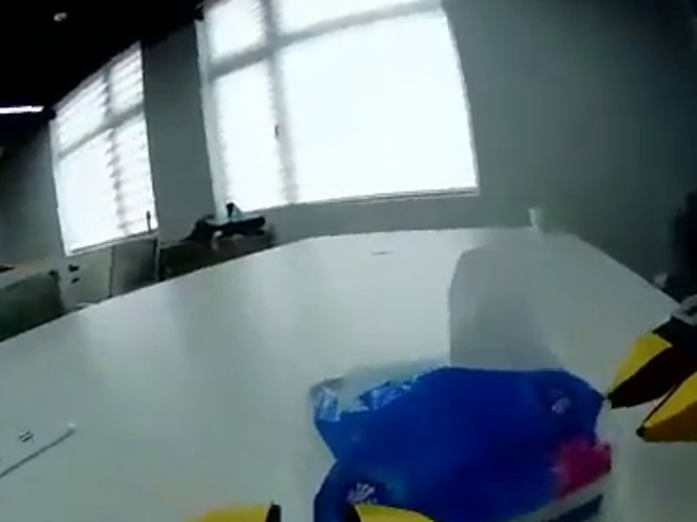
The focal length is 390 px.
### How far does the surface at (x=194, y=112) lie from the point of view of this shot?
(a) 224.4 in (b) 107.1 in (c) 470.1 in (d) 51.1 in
b

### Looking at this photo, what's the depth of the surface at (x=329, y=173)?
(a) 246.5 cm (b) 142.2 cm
a

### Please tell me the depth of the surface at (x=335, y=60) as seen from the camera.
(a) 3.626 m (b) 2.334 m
b

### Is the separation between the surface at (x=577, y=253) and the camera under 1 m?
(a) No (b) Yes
b

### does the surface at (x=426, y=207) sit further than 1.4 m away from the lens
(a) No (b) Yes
b

